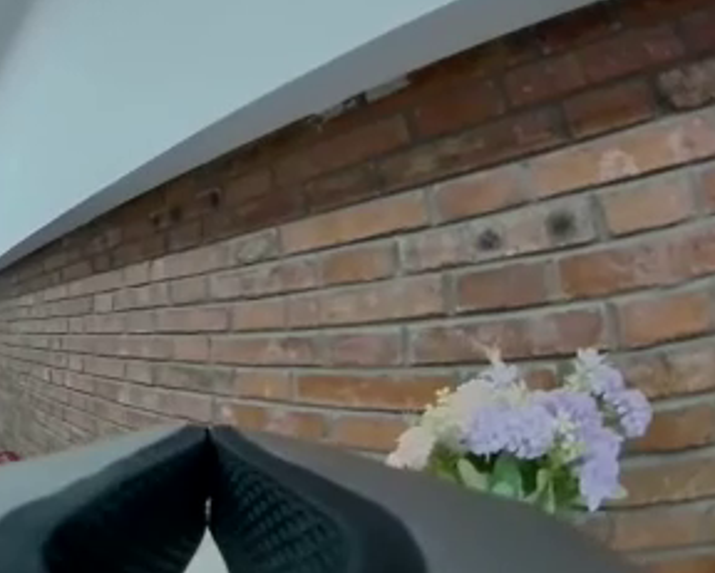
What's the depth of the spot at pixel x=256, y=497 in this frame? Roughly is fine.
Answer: 83 mm
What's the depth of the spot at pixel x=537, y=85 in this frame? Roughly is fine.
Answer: 444 mm
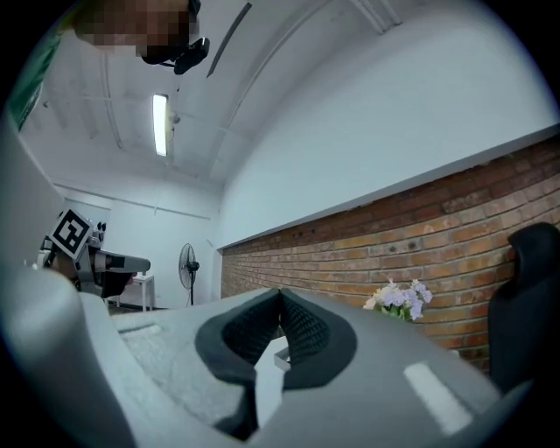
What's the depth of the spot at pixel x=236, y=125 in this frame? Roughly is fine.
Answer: 1785 mm
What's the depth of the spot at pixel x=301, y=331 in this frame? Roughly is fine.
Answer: 74 mm
